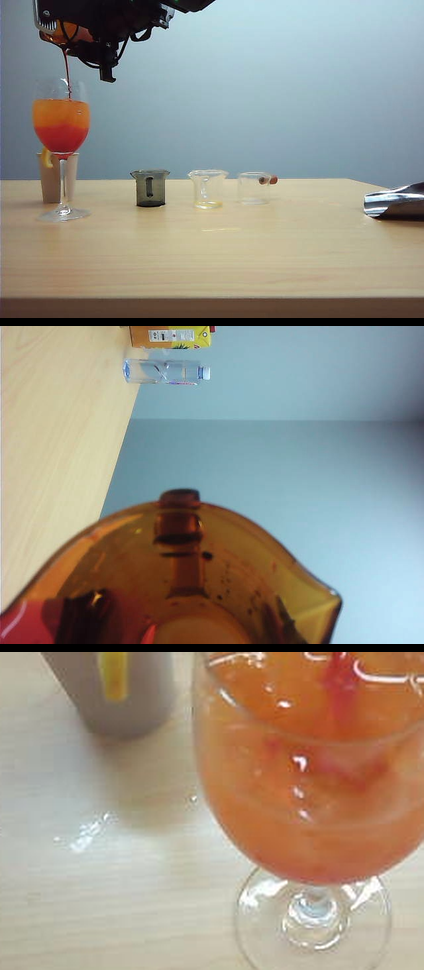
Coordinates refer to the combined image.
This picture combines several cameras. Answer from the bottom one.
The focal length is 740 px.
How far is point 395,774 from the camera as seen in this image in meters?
0.17

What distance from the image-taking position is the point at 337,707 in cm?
18.8

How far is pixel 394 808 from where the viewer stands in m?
0.18

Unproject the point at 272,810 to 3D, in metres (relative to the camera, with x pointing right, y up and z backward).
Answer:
(0.015, 0.000, -0.185)

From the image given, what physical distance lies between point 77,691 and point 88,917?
0.11 meters

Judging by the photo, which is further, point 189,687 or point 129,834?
point 189,687

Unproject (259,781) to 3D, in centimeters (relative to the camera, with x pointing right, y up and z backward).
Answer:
(1.2, 0.7, -18.2)

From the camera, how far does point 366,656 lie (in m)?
0.19

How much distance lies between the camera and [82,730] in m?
0.41

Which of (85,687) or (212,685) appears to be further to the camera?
(85,687)

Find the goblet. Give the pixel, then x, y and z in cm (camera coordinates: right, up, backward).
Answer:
(322, 755), at (2.5, 1.3, -16.9)

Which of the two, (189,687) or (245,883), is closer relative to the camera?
(245,883)

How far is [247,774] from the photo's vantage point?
18.3cm

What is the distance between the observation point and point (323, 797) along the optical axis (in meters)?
0.18

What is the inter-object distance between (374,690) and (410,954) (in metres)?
0.18

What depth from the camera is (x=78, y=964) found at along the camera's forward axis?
0.35 metres
